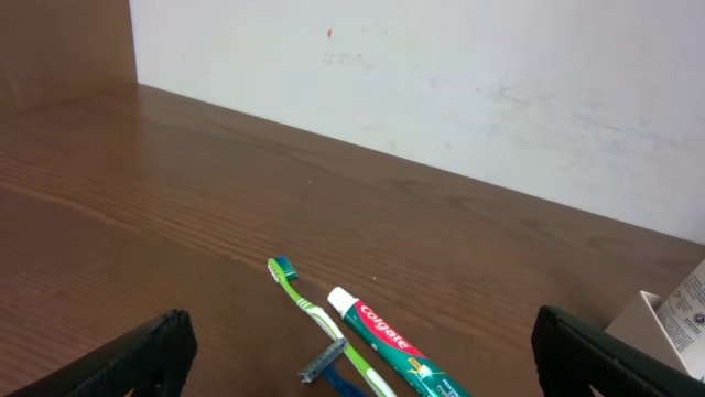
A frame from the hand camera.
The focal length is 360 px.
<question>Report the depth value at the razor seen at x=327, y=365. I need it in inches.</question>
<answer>About 10.2 in.</answer>
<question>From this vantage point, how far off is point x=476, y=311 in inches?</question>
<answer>About 13.6 in.</answer>
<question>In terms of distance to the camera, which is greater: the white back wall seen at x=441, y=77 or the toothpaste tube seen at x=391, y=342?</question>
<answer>The white back wall.</answer>
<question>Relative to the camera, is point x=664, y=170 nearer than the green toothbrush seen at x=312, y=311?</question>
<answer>Nope.</answer>
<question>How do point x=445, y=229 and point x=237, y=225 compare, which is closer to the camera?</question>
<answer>Point x=237, y=225.</answer>
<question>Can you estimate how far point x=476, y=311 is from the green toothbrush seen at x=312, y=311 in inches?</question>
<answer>About 6.4 in.</answer>
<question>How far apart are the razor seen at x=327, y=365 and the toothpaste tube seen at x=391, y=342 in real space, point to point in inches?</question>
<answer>About 2.0 in.</answer>
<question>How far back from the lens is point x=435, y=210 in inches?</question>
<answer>About 19.6 in.</answer>
